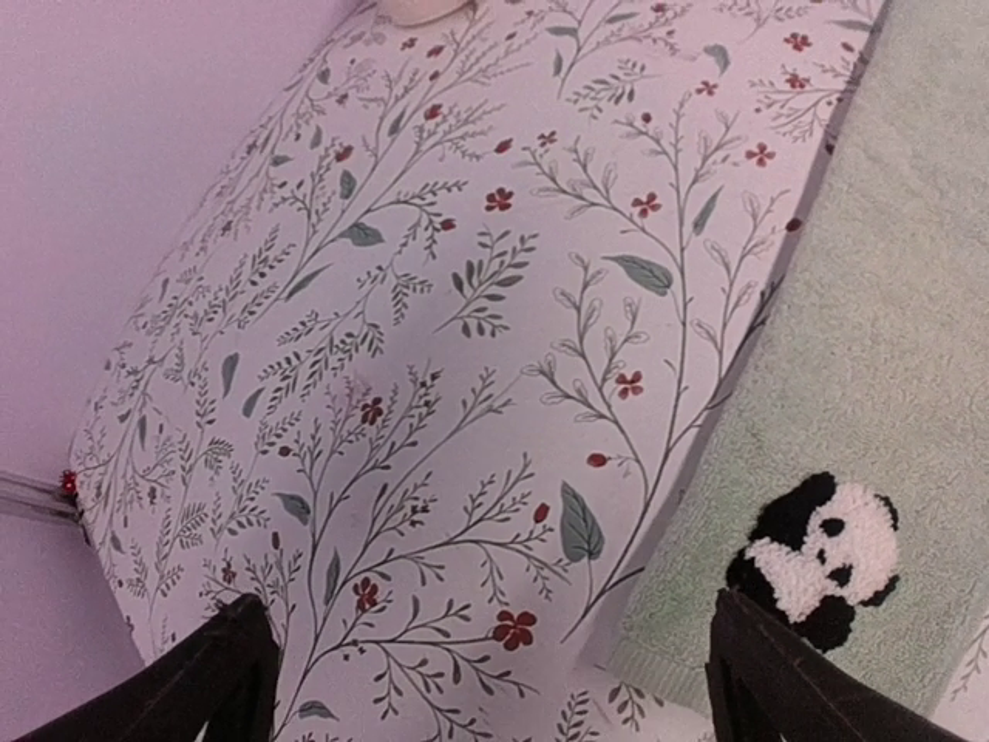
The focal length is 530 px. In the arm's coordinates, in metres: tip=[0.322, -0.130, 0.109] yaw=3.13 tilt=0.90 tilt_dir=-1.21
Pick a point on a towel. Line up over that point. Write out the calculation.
Towel: pixel (836, 503)
Where the gripper would land: (607, 593)
Offset right in the picture ~ 0.088 m
Offset up in the picture ~ 0.024 m
Picture right, in the arm's axes = (cos(yaw), sin(yaw)) = (cos(3.13), sin(3.13)) = (-1.000, 0.012)
Picture up, in the arm's axes = (-sin(yaw), cos(yaw)) = (-0.012, -1.000)
Move = offset right * picture right + offset up * picture up = 0.088 * (-1.000, 0.012) + 0.024 * (-0.012, -1.000) = (-0.088, -0.023) m
New position = tip + move = (0.322, -0.130) + (-0.088, -0.023) = (0.234, -0.153) m
Distance to move = sqrt((-0.088)**2 + (-0.023)**2) = 0.091 m
Lined up before moving (within 0.02 m)? 0.091 >= 0.02, so no
